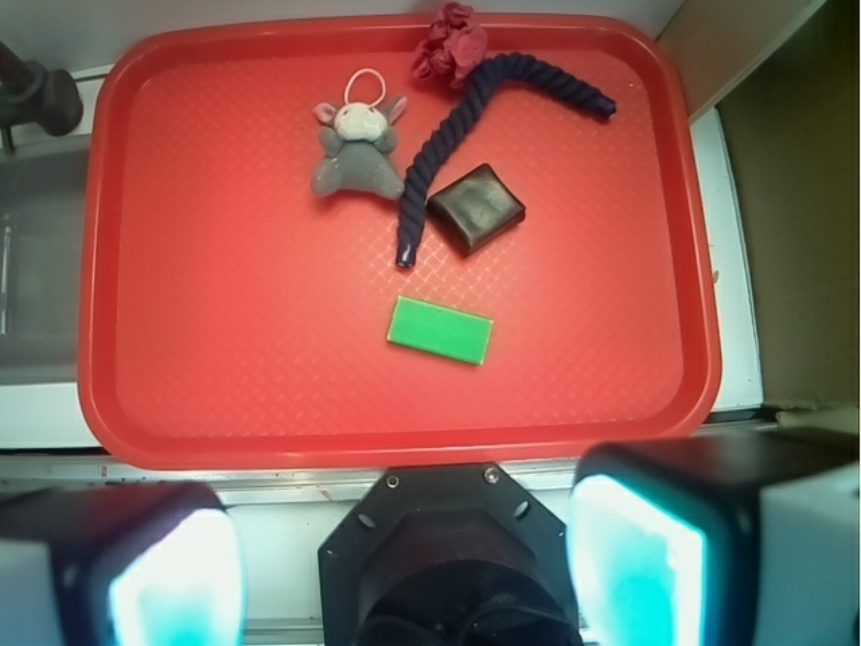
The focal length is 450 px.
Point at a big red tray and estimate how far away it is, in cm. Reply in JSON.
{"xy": [271, 390], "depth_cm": 28.2}
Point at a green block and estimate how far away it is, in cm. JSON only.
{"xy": [440, 330], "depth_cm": 27.9}
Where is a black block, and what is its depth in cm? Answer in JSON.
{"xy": [474, 207], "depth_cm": 27.4}
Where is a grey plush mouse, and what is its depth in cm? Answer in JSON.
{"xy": [357, 150], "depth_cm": 26.8}
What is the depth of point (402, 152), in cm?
29.5
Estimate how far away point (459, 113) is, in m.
0.286
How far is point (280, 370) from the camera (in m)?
0.283
